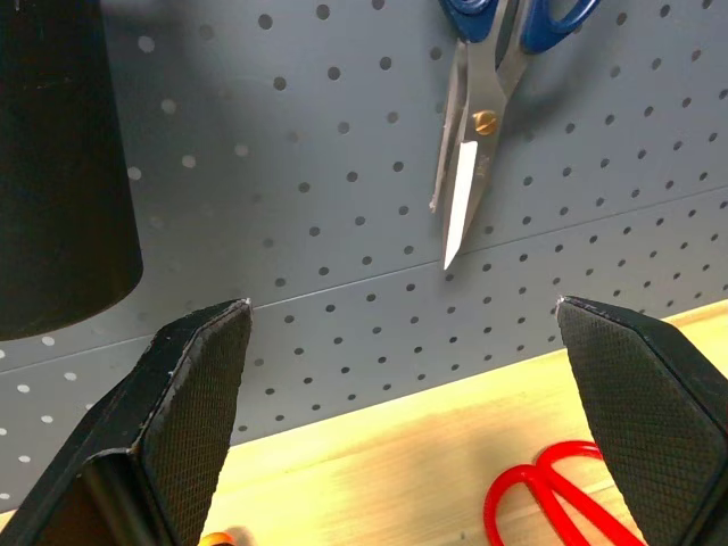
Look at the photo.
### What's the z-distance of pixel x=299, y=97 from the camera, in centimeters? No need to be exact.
20 cm.

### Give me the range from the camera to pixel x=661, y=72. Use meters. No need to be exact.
0.23 m.

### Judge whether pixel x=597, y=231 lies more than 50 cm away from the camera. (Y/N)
N.

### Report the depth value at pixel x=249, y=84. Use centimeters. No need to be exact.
19 cm.

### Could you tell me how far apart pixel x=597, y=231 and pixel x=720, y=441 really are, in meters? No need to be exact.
0.24 m.

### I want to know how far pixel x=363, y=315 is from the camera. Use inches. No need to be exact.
11 in.

